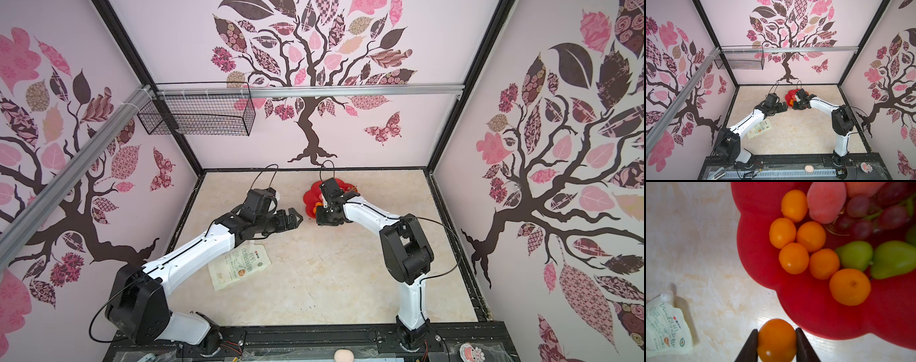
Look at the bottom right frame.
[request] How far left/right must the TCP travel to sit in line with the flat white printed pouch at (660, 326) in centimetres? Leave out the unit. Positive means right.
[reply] -29
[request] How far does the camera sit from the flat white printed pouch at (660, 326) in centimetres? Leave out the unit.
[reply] 28
